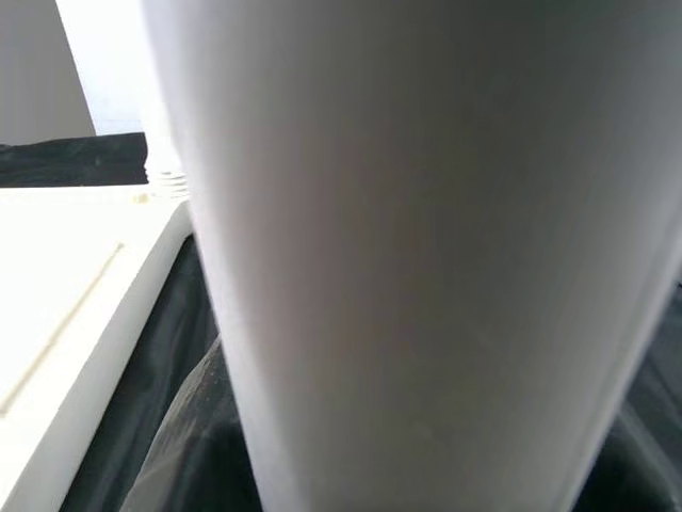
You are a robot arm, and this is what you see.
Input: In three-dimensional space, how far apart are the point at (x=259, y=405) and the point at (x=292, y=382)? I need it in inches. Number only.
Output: 0.4
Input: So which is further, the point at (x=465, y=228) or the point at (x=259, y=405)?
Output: point at (x=259, y=405)
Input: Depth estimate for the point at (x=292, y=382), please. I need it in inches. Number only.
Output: 2.4
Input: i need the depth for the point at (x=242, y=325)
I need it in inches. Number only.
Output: 2.4
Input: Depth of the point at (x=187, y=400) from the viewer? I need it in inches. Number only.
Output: 2.7
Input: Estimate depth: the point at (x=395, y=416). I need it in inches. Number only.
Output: 2.3
